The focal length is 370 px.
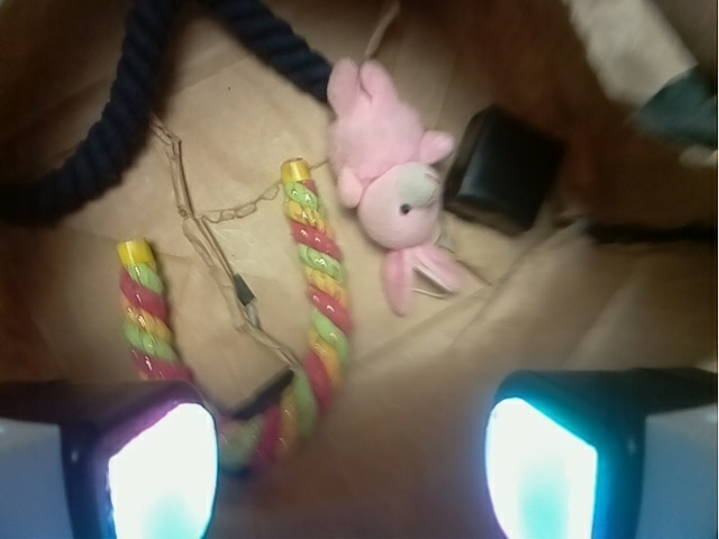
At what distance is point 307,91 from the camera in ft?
0.60

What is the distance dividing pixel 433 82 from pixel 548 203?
82 millimetres

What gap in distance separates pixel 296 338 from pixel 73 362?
0.11m

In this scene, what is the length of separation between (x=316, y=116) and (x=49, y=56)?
0.12 metres

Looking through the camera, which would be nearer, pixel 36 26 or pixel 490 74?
pixel 36 26

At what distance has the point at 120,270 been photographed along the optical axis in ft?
0.53

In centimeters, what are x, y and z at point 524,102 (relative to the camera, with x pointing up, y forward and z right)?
(8.6, 17.9, 9.1)

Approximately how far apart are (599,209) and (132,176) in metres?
0.22

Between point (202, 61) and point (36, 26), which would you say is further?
point (202, 61)

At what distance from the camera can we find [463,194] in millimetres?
161

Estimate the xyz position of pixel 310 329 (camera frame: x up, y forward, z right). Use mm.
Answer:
(-26, 178, -15)

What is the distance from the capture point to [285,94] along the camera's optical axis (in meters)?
0.18

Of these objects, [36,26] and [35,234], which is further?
[35,234]

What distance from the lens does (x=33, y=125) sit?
0.17 meters

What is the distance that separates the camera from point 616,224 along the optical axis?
150 millimetres

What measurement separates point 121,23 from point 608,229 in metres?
0.24

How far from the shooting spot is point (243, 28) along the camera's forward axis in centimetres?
16.6

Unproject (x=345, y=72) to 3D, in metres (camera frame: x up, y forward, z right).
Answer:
(0.085, 0.152, 0.002)

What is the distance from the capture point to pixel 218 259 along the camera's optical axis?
0.579 feet

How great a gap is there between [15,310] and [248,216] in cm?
12.1

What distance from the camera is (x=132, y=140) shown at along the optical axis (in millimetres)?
164
